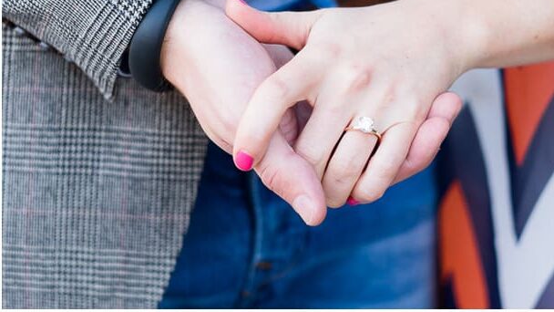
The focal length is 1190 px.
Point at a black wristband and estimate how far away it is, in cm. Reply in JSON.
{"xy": [158, 29], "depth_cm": 66.8}
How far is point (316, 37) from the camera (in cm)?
66.7
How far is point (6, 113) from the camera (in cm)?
75.3
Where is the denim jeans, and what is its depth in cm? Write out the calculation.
Position in the image: (302, 254)
Edge pixels: (184, 245), (433, 251)
Span in the image = sqrt((433 - 184)^2 + (251 - 245)^2) = 249 px
True span: about 17.4 cm
Distance from the camera = focal length * true span / span in the image = 1190 * 17.4 / 249 = 83.2 cm
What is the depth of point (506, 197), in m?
0.864
